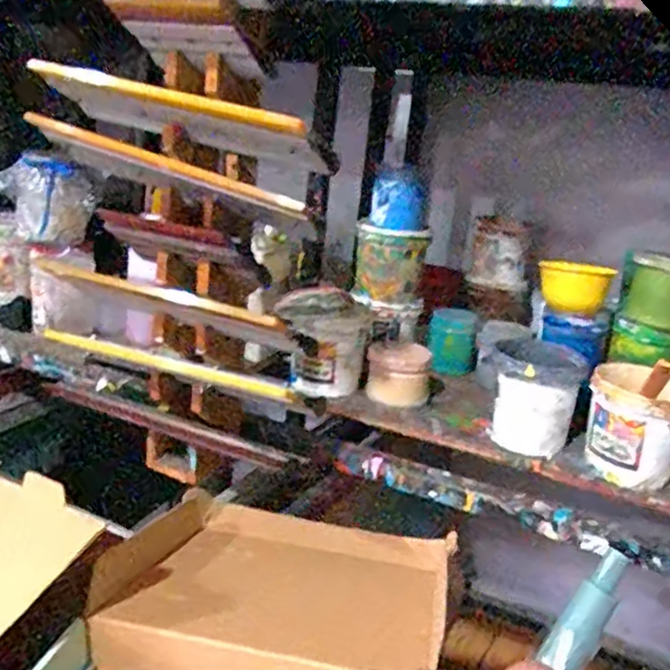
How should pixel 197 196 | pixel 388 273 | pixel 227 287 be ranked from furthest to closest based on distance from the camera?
pixel 388 273 > pixel 227 287 > pixel 197 196

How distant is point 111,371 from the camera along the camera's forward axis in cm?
103.0

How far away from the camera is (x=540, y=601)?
73.6 cm

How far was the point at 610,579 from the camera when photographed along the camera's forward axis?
71.7 centimetres

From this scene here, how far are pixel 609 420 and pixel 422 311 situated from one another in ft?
1.195

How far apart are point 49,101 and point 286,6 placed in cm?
30.2

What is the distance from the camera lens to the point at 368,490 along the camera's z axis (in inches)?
32.68

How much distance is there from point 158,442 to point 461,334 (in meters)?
0.530

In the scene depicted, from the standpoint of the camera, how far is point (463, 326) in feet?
3.623

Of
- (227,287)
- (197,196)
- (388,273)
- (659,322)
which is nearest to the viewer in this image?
(197,196)

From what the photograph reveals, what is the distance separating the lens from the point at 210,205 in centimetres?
73.4

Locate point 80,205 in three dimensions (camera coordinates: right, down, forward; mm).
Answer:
(-412, -212, 1058)

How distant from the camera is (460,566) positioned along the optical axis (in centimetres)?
76.2

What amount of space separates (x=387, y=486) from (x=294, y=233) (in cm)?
45.0

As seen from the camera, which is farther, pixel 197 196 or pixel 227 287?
pixel 227 287

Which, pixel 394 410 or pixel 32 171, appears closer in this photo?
pixel 394 410

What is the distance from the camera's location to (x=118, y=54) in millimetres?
942

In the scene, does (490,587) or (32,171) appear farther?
(32,171)

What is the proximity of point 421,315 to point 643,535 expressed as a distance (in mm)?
470

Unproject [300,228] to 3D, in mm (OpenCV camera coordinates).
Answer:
(-56, -177, 1055)

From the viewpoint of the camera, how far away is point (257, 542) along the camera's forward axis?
779 millimetres

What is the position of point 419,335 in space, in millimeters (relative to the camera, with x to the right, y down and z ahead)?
(141, 1, 1064)

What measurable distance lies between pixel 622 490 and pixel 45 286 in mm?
906
